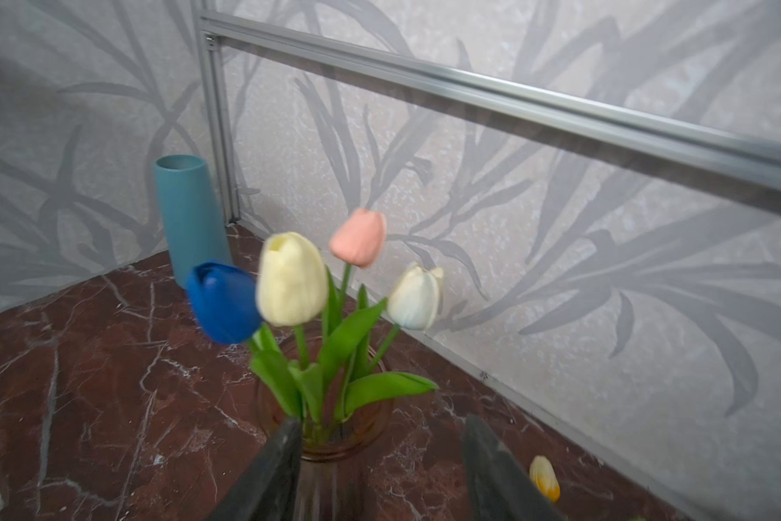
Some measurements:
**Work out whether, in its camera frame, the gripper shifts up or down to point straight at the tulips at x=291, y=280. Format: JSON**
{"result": "up"}

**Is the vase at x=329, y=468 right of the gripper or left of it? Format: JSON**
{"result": "left"}

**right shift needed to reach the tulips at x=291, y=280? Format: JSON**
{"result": false}

